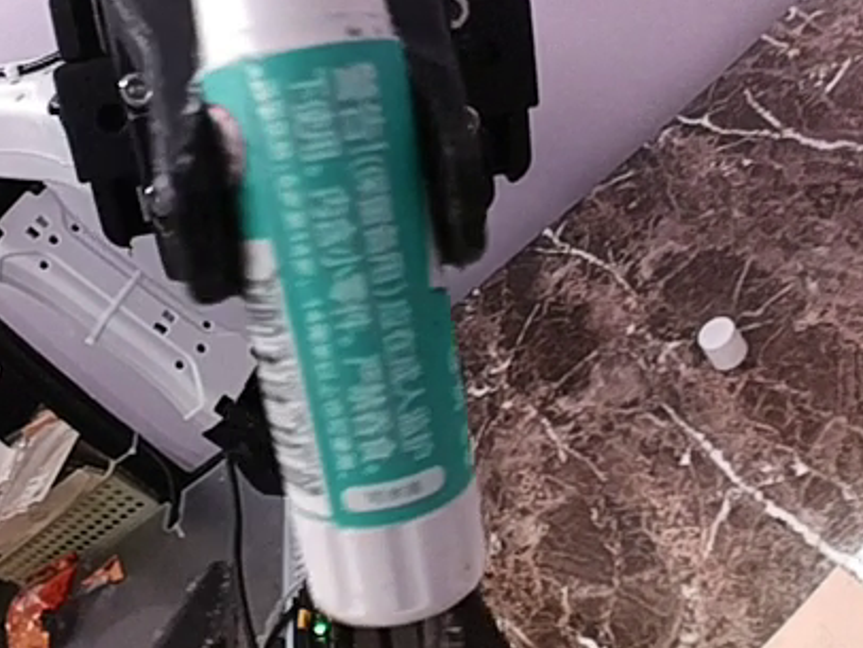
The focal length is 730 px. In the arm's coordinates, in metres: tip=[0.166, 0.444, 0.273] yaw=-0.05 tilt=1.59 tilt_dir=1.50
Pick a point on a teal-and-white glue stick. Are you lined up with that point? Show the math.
Teal-and-white glue stick: pixel (302, 79)
Where the gripper would land if lowered straight down: below the picture
Offset right in the picture ≈ 0.043 m
Offset up in the picture ≈ 0.004 m
Picture right, in the arm's axes = (cos(yaw), sin(yaw)) = (cos(-0.05), sin(-0.05)) = (0.999, -0.050)
Picture up, in the arm's axes = (-sin(yaw), cos(yaw)) = (0.050, 0.999)
Move = offset right × picture right + offset up × picture up = 0.043 × (0.999, -0.050) + 0.004 × (0.050, 0.999) = (0.043, 0.002) m
Target = tip + move = (0.166, 0.444) + (0.043, 0.002) = (0.209, 0.446) m
Length of the move = √(0.043² + 0.002²) = 0.043 m
Lined up (within 0.02 m)? 0.043 ≥ 0.02, so no
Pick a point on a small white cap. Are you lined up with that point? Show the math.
Small white cap: pixel (723, 347)
Where the gripper would land if lowered straight down: below the picture
Offset right in the picture ≈ 0.087 m
Offset up in the picture ≈ 0.246 m
Picture right, in the arm's axes = (cos(yaw), sin(yaw)) = (cos(-0.05), sin(-0.05)) = (0.999, -0.050)
Picture up, in the arm's axes = (-sin(yaw), cos(yaw)) = (0.050, 0.999)
Move = offset right × picture right + offset up × picture up = 0.087 × (0.999, -0.050) + 0.246 × (0.050, 0.999) = (0.099, 0.241) m
Target = tip + move = (0.166, 0.444) + (0.099, 0.241) = (0.265, 0.685) m
Length of the move = √(0.099² + 0.241²) = 0.261 m
Lined up (within 0.02 m)? 0.261 ≥ 0.02, so no
